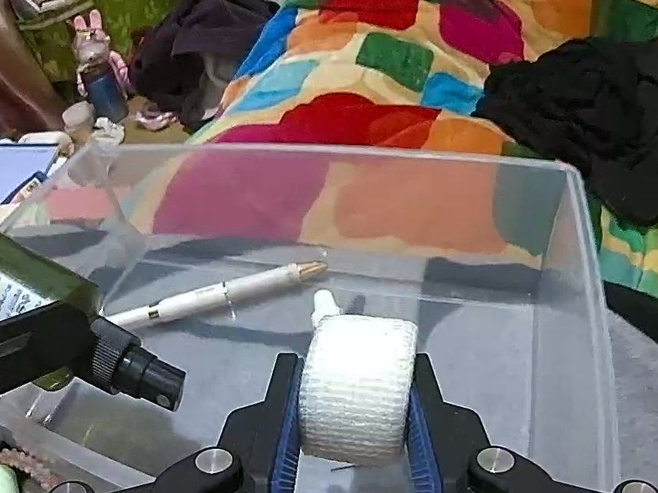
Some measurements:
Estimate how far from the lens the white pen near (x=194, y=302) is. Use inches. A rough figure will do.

9 in

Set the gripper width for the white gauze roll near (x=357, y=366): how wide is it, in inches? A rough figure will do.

1 in

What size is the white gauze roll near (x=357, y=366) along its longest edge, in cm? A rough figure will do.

3 cm

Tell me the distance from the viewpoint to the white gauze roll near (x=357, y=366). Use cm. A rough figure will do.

10 cm

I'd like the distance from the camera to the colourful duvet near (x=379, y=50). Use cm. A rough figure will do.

62 cm

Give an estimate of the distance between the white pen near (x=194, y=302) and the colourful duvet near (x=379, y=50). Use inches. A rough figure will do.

20 in

